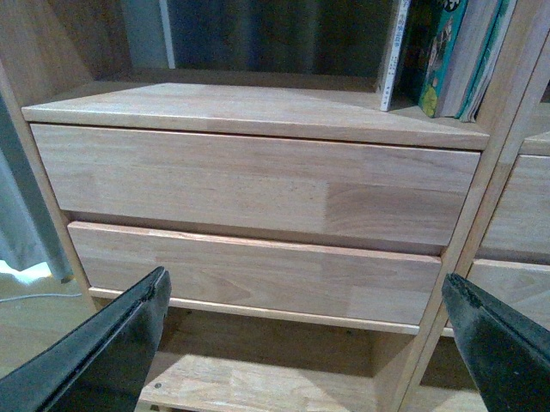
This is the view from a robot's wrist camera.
1. How far from the camera would you say the drawer fronts at (249, 184) is? A rough figure will do. Don't use digits.
Forty-three centimetres.
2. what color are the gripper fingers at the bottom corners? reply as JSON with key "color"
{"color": "black"}
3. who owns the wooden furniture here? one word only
Unknown
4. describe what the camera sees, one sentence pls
A light wooden shelving unit with drawers, a few upright books on the shelf at the upper right, an open compartment at the bottom, and dark gripper fingers at the lower corners.
